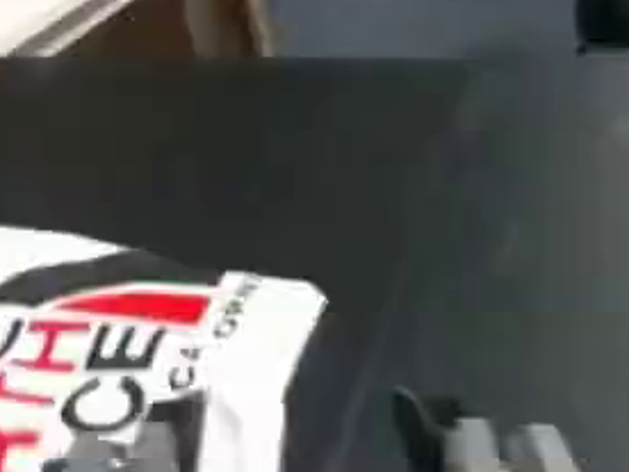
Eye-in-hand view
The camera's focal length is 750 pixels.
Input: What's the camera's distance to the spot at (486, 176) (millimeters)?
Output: 425
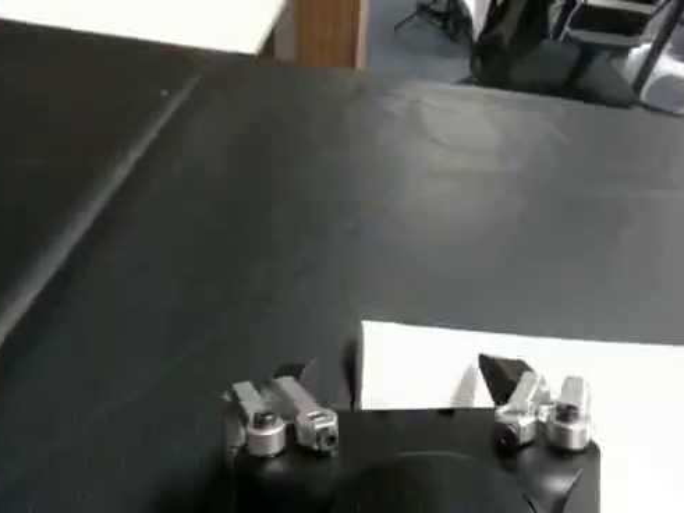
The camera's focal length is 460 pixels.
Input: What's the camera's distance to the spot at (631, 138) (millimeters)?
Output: 452
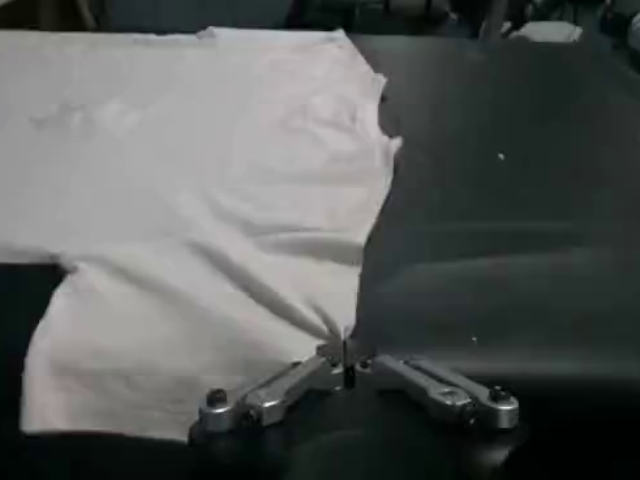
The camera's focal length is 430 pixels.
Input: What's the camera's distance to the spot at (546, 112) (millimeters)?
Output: 478
